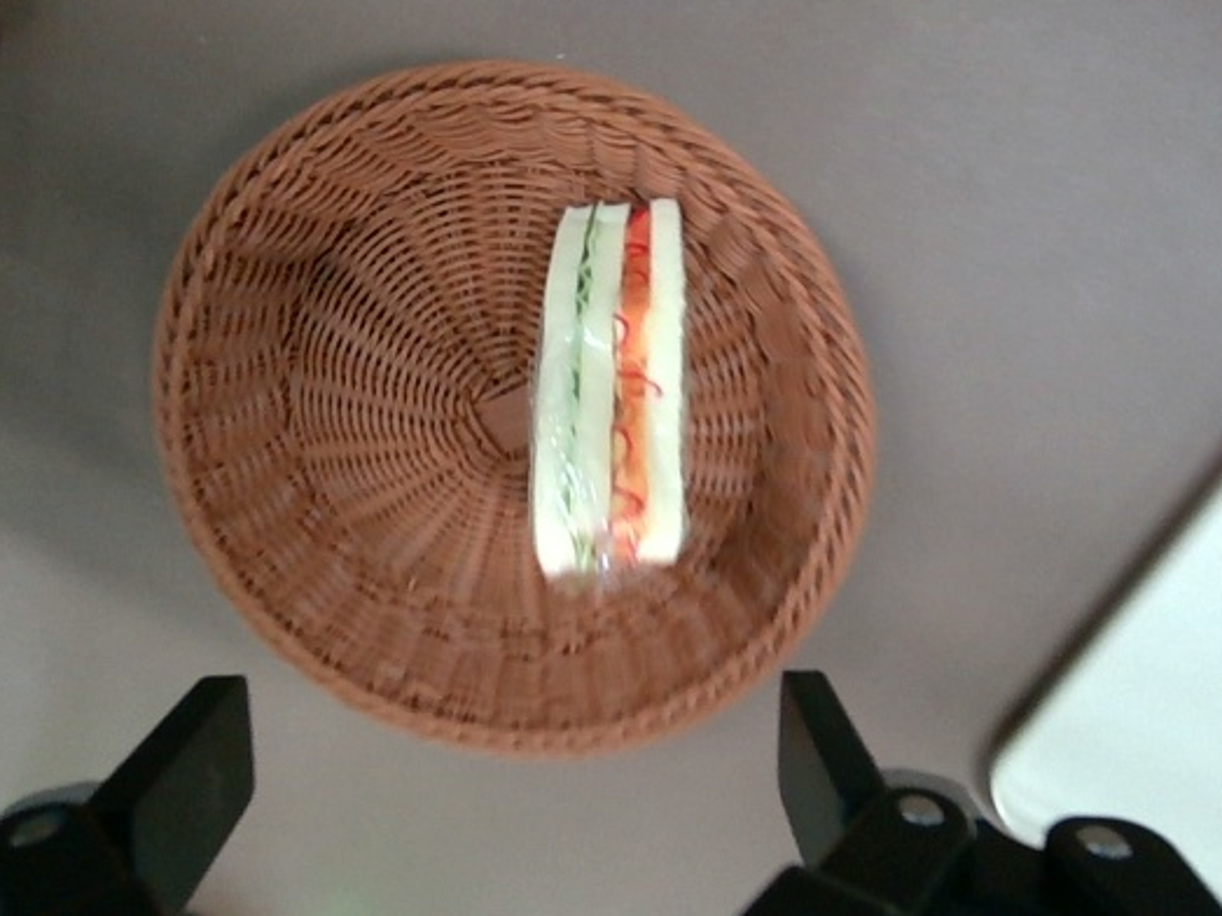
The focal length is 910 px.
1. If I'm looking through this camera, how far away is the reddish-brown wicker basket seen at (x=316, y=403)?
Around 40.8 centimeters.
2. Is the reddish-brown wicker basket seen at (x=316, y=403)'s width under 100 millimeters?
No.
